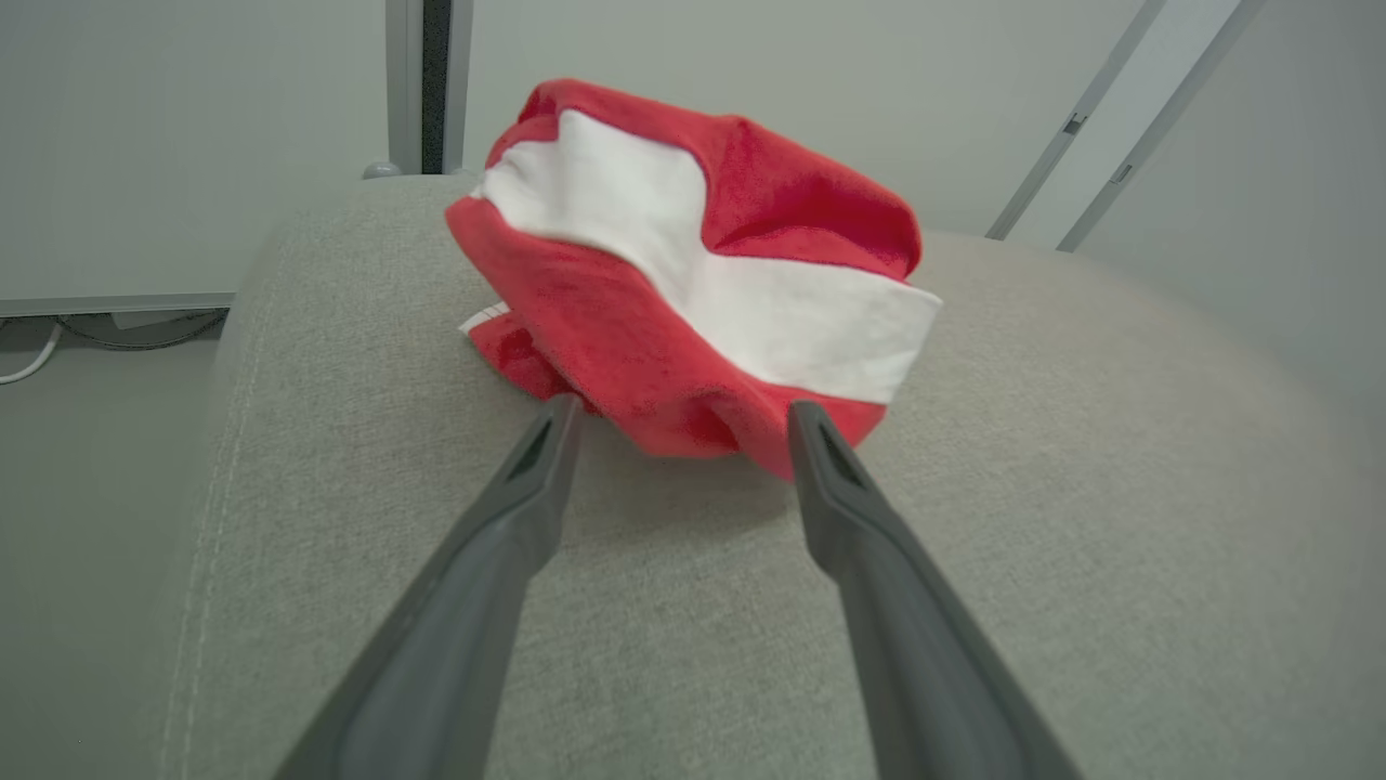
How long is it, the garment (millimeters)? 125 mm
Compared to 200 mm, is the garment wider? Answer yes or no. no
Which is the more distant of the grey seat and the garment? the grey seat
